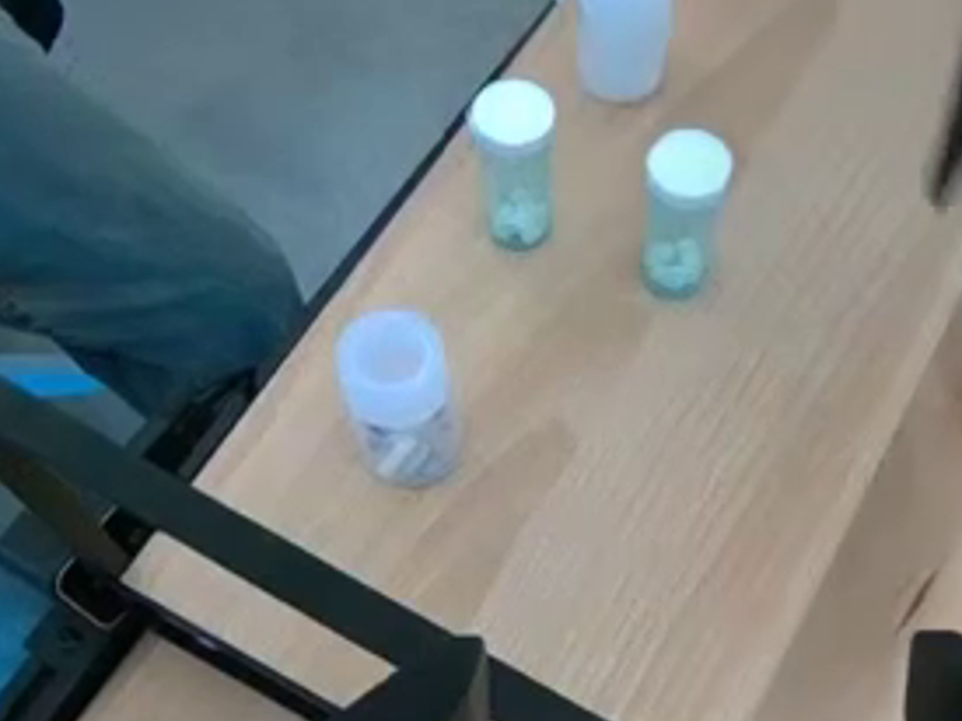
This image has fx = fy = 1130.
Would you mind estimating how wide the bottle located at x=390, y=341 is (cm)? ~2.9 centimeters
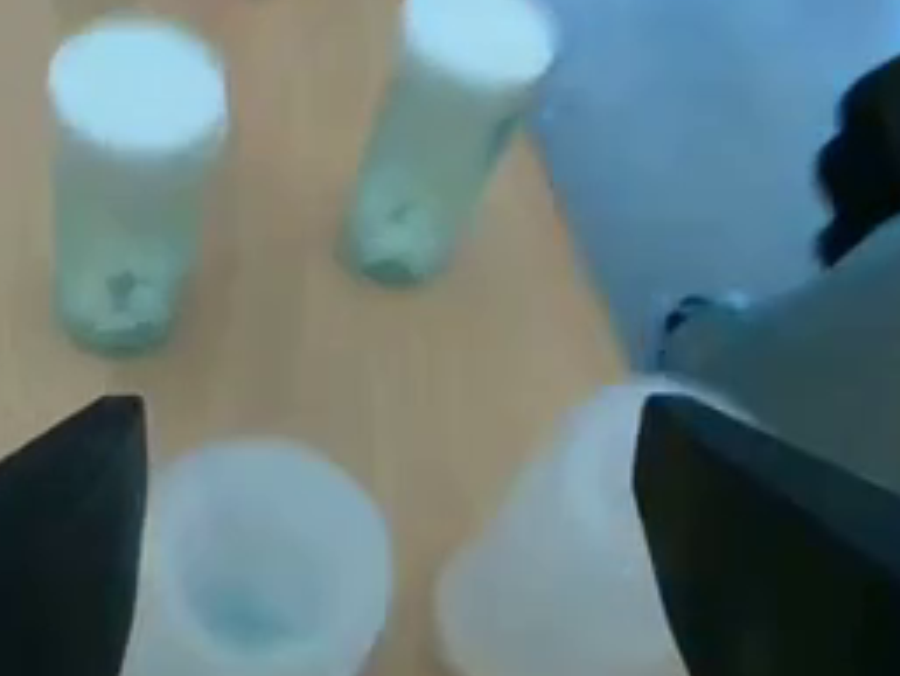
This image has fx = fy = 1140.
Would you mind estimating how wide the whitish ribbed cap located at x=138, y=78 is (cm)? ~2.5 centimeters
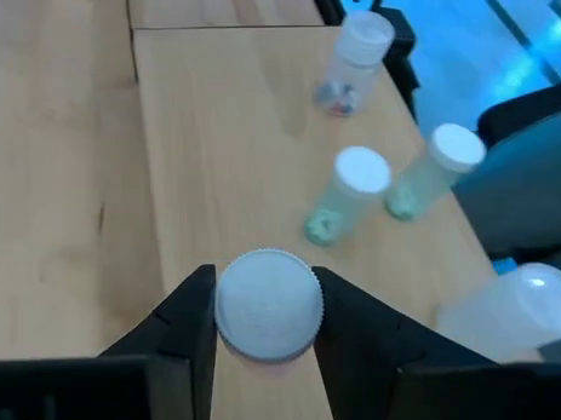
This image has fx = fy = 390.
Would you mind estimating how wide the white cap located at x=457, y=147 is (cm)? ~2.7 centimeters
